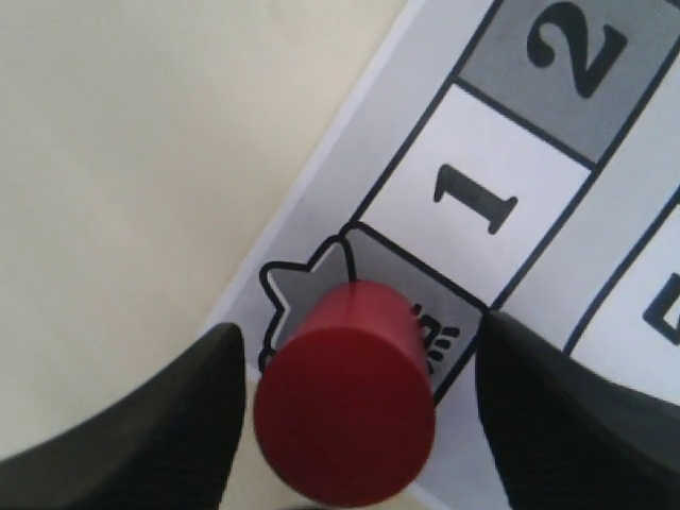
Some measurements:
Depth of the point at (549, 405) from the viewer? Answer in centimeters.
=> About 8.2 cm.
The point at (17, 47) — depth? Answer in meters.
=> Close to 0.157 m.
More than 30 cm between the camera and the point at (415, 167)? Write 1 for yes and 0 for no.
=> 0
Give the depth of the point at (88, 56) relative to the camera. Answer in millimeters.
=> It's roughly 155 mm from the lens.
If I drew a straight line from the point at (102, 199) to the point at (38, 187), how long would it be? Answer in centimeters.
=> It's about 2.0 cm.
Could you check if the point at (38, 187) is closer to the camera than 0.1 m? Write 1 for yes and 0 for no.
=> 0
